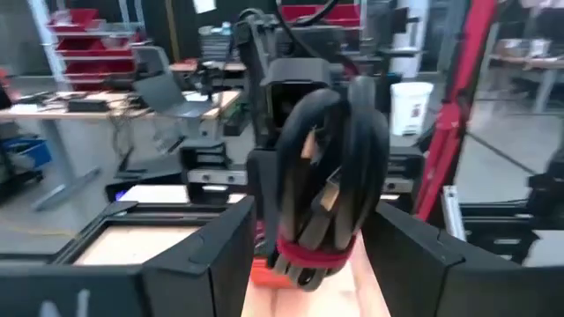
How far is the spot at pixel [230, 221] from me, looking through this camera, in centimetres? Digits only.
8.2
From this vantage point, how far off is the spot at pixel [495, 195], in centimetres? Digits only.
244.7
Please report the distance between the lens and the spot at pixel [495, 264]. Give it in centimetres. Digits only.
5.9
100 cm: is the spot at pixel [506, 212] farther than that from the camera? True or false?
false
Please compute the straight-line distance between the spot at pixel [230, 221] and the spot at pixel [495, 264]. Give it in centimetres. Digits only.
6.4
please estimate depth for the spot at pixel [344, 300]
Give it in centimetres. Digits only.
45.4
